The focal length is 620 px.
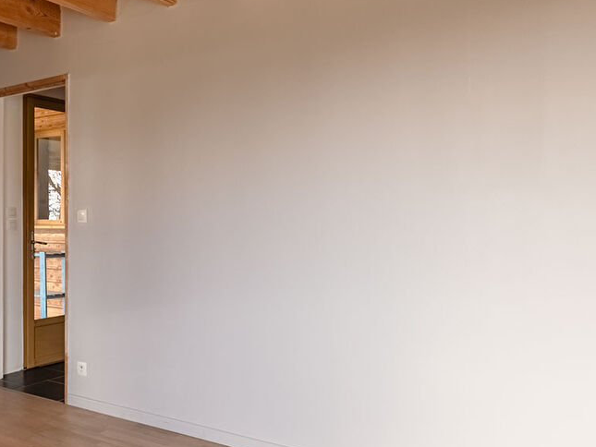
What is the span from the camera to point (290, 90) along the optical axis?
3405 millimetres

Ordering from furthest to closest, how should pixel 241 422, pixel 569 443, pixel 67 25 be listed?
pixel 67 25 > pixel 241 422 > pixel 569 443

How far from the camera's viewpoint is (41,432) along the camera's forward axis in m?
3.61

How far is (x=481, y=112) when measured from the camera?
2962mm

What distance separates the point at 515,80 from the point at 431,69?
37 cm

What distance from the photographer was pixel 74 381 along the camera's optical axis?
421 centimetres

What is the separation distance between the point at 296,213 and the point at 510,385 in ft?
4.20

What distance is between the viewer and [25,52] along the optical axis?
14.7 ft

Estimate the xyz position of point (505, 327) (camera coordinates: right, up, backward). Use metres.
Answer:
(0.86, -0.45, -2.91)

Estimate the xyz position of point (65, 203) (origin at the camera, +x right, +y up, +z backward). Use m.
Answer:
(-1.72, 0.15, -4.32)

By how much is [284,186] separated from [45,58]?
2.26m

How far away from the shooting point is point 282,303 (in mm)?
3425

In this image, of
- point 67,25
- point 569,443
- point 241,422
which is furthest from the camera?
point 67,25

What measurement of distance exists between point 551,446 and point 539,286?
0.67m

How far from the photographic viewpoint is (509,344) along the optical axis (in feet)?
9.54

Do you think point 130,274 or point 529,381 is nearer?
point 529,381

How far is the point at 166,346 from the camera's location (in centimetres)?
383

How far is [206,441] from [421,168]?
200 centimetres

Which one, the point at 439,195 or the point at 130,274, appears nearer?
the point at 439,195

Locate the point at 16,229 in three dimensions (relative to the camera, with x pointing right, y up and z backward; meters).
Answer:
(-2.37, -0.05, -4.86)

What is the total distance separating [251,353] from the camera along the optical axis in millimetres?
3524

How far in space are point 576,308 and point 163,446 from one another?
7.36 feet

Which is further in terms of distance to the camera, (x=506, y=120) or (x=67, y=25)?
(x=67, y=25)
